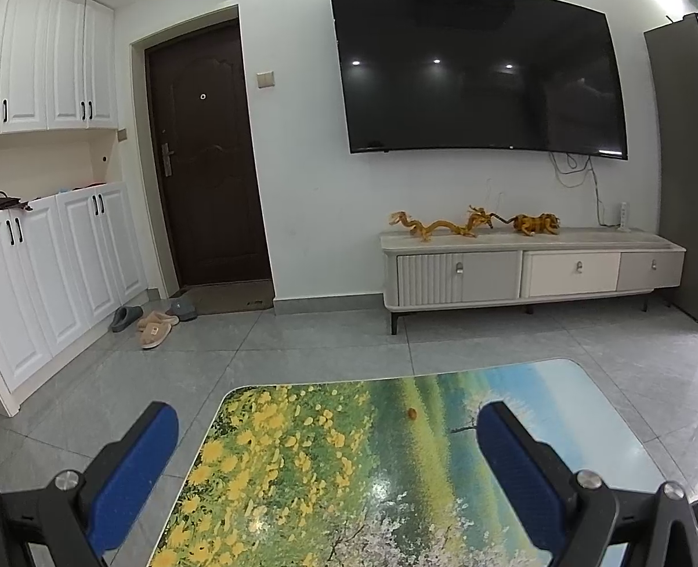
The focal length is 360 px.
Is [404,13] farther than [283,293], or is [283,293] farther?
[283,293]

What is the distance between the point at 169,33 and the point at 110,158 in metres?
1.042

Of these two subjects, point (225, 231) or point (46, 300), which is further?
point (225, 231)

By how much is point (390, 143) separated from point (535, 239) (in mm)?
821

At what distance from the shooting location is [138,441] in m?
0.074

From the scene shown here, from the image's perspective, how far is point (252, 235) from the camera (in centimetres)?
247.7

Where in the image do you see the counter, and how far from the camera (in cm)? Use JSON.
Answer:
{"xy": [333, 488], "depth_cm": 35.0}

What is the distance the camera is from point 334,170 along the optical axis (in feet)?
5.584

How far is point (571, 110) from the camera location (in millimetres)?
1449

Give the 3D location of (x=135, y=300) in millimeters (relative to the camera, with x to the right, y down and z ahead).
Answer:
(-1558, 114, 2274)

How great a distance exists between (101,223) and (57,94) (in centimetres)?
94.3

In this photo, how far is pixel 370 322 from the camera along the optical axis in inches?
70.66

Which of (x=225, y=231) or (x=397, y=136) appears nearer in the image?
(x=397, y=136)

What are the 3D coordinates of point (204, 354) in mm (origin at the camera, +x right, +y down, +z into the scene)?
(-697, 342, 1601)

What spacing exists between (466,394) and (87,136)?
2.683 meters

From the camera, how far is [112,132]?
2.031 meters

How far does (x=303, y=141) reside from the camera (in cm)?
167.0

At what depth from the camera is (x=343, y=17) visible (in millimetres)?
1372
